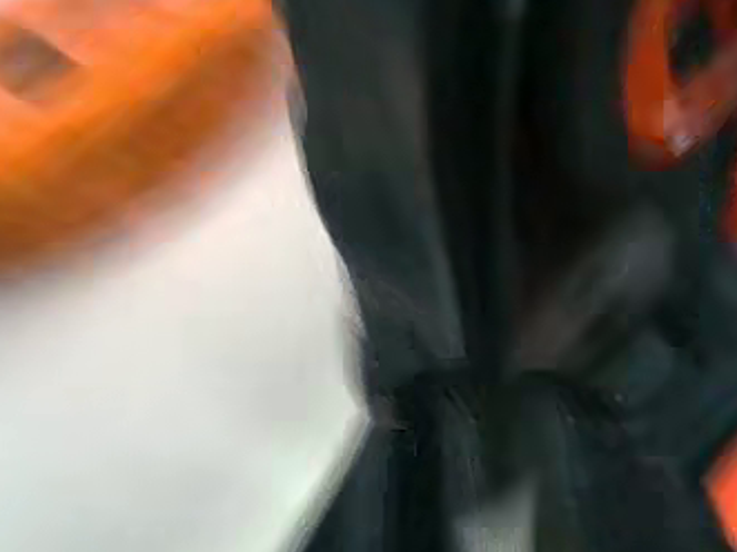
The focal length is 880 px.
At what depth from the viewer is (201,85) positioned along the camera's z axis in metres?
0.319

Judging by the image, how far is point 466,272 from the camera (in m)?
0.083

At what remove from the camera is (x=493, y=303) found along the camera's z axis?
8.8 cm

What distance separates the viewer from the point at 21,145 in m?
0.291

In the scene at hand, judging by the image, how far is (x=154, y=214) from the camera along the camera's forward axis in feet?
1.099

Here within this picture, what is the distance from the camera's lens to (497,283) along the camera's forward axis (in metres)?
0.087

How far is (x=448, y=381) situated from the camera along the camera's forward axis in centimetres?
8.9

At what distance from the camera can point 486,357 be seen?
92 millimetres
